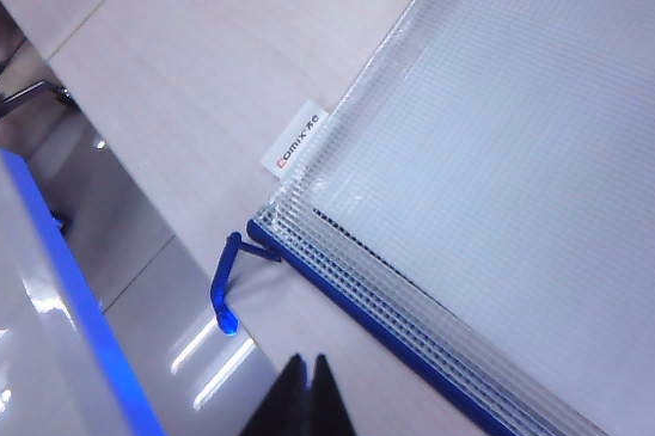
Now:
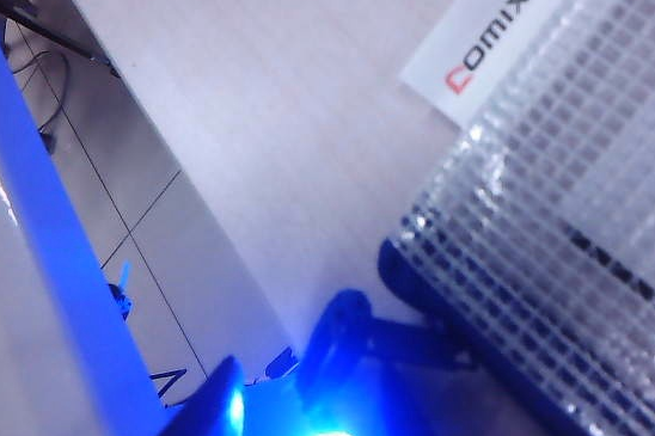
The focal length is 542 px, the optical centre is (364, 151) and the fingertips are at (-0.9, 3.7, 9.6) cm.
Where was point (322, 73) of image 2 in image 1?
[229, 164]
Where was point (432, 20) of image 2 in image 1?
[273, 143]
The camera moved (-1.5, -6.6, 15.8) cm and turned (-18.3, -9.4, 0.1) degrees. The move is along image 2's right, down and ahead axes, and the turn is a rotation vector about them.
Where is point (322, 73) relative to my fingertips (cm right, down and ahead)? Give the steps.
Same point in image 1: (229, 164)
Lens distortion: small
Corrected for the turn = (229, 164) rotated by (18.3, 9.4, -0.1) degrees = (317, -12)
Disparity in y = -12 - 73 = -85 px
Pixels from centre = -12 - 151 = -163 px
Depth = (focal length × move down - pixels from centre × move ahead) / disparity = (542 × (-6.6) - (-163) × 15.8) / (-85) = (-3577.2 - (-2575.4)) / (-85) = -1001.8 / (-85) = 11.8 cm
Right of the camera = (x - centre x) × depth / focal length = (322 - 364) × 11.8 / 542 = -0.9 cm
Down from the camera = (y - centre y) × depth / focal length = (73 - 151) × 11.8 / 542 = -1.7 cm
From the fingertips = (right, down, depth) - fingertips = (-0.9, -1.7, 11.8) - (-0.9, 3.7, 9.6) = (0.0, -5.4, 2.2) cm
Between the fingers? no
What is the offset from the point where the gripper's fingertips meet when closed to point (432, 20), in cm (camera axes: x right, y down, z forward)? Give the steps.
Same point in image 1: (273, 143)
Lens distortion: small
Corrected for the turn = (273, 143) rotated by (18.3, 9.4, -0.1) degrees = (361, -36)
Disparity in x = 361 - 432 = -71 px
Pixels from centre = 361 - 364 = -3 px
Depth = (focal length × move right - pixels from centre × move ahead) / disparity = (542 × (-1.5) - (-3) × 15.8) / (-71) = (-813 - (-47.4)) / (-71) = -765.6 / (-71) = 10.8 cm
Right of the camera = (x - centre x) × depth / focal length = (432 - 364) × 10.8 / 542 = 1.4 cm
Down from the camera = (y - centre y) × depth / focal length = (20 - 151) × 10.8 / 542 = -2.6 cm
From the fingertips = (right, down, depth) - fingertips = (1.4, -2.6, 10.8) - (-0.9, 3.7, 9.6) = (2.3, -6.3, 1.2) cm
Between the fingers? no
